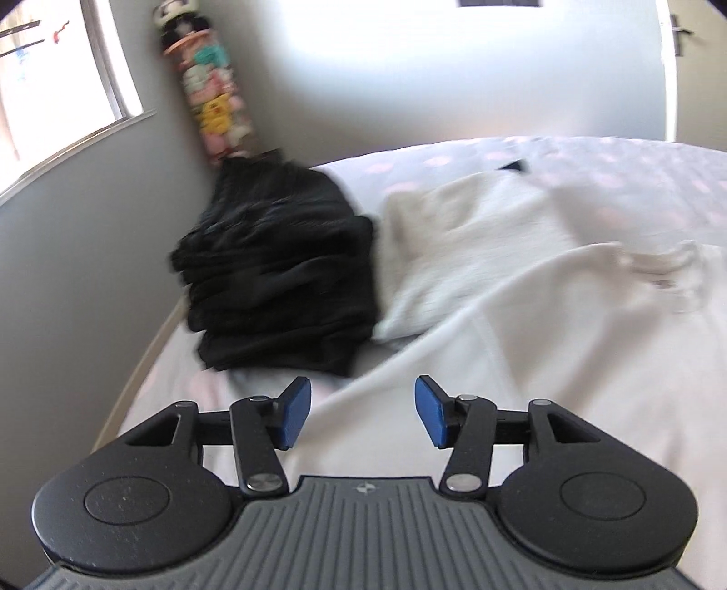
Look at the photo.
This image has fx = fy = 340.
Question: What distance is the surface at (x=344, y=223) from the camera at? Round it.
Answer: The camera is 34 cm from the surface at (x=344, y=223).

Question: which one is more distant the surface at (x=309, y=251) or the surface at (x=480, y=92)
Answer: The surface at (x=480, y=92) is the more distant one.

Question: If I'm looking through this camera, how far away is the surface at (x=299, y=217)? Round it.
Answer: About 35 cm from the camera.

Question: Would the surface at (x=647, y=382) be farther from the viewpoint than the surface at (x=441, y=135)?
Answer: no

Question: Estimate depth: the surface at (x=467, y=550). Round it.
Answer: Its depth is about 4 cm.

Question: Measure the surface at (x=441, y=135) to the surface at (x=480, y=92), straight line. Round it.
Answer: Roughly 32 cm in a straight line.

